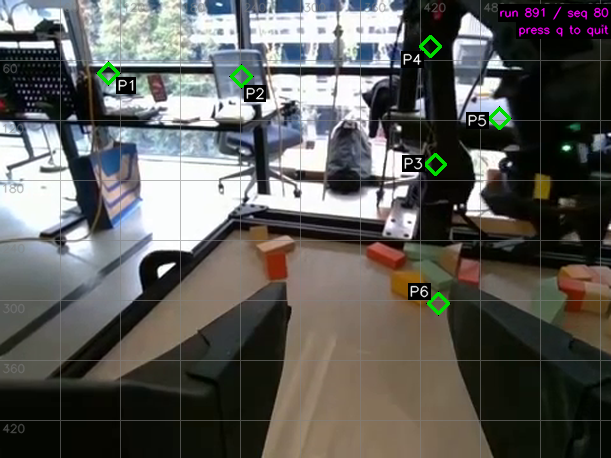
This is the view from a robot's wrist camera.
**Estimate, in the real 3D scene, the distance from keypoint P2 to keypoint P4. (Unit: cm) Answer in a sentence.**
Keypoint P2 and keypoint P4 sit about 247.2 cm from each other.

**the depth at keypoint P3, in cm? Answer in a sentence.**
Looking through the camera, keypoint P3 is about 61.9 cm away.

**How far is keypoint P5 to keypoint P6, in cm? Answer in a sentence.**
The distance from keypoint P5 to keypoint P6 is 57.4 cm.

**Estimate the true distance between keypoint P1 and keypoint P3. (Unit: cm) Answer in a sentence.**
The straight-line distance between keypoint P1 and keypoint P3 is 366.4 cm.

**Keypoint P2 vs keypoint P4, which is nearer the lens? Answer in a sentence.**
Weighing keypoint P2 against keypoint P4 for camera distance, the nearer is keypoint P4.

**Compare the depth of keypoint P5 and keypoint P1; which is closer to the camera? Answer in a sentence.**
Between keypoint P5 and keypoint P1, the one that comes first in depth is keypoint P5.

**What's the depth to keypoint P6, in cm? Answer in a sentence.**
The camera is separated from keypoint P6 by 56.4 cm.

